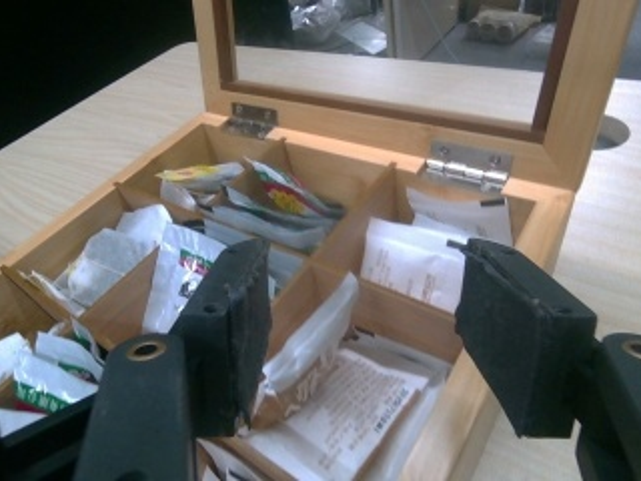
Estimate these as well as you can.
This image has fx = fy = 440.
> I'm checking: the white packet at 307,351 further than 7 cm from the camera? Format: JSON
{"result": true}
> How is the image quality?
Slightly blurry and grainy
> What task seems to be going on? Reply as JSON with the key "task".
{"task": "picking up or placing packets in a divided wooden box"}
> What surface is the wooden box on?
The box sits on a light wood-grain tabletop.
